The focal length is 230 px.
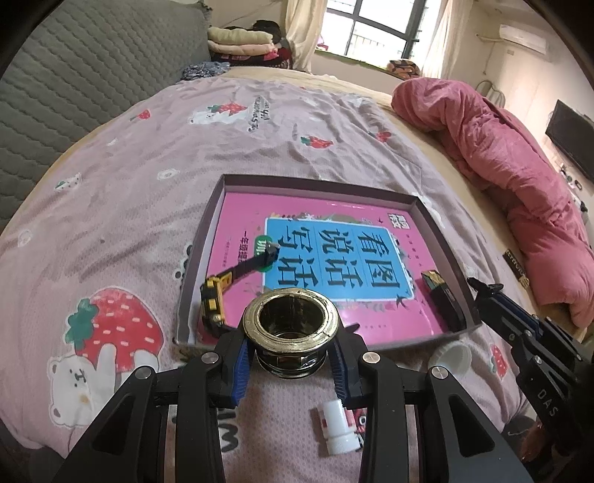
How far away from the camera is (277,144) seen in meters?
0.41

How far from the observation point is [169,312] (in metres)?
0.19

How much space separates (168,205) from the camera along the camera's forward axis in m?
0.27

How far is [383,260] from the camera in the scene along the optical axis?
267mm

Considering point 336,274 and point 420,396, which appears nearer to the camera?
point 420,396

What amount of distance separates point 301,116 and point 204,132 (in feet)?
0.88

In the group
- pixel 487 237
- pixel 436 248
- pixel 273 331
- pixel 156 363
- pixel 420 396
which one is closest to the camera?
pixel 420 396

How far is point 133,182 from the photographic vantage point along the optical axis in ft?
0.93

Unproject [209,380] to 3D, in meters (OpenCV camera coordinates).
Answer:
(-0.030, 0.045, 0.070)

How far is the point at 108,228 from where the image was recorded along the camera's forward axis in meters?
0.22

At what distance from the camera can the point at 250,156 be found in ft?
1.24

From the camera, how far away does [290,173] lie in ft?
1.20

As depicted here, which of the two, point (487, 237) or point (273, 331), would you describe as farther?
point (487, 237)

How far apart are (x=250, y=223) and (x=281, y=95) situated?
0.60m

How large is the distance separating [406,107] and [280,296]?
1.09 metres

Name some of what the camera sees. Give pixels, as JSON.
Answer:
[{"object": "brass ring fitting", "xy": [290, 327]}]

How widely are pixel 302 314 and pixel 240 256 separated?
0.14 metres

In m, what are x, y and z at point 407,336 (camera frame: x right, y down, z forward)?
(0.118, 0.084, 0.205)
